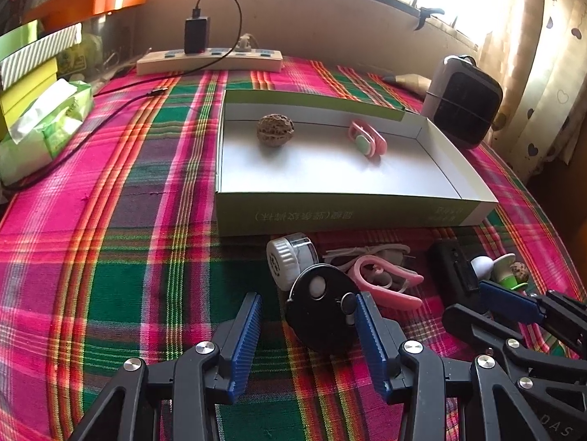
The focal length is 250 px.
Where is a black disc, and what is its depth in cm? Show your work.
Position in the image: (324, 312)
Edges: (319, 352), (324, 263)
Size in pixels = sqrt((324 - 319)^2 + (352 - 263)^2) = 89 px
True size: about 4.3 cm
Distance = focal length * true size / size in pixels = 250 * 4.3 / 89 = 12.1 cm
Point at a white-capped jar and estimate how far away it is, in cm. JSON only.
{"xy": [287, 259], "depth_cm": 11.9}
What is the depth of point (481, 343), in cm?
10.2
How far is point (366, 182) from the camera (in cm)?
21.2
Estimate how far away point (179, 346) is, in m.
0.10
